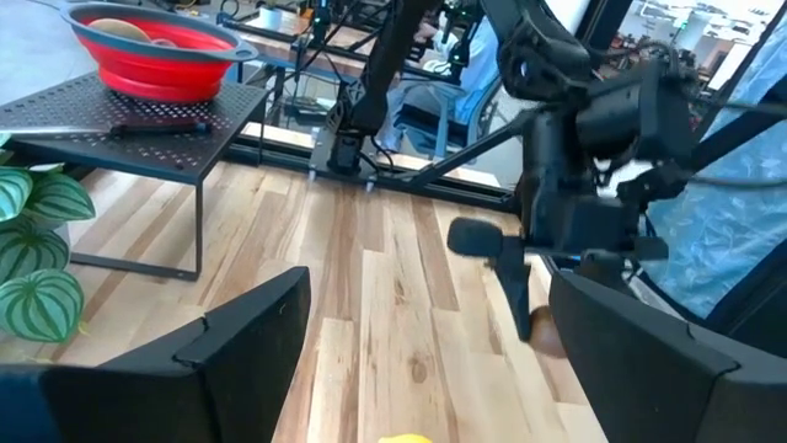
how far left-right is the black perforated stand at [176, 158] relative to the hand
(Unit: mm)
236mm to the left

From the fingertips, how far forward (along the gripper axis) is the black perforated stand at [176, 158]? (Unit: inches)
around 12.1in

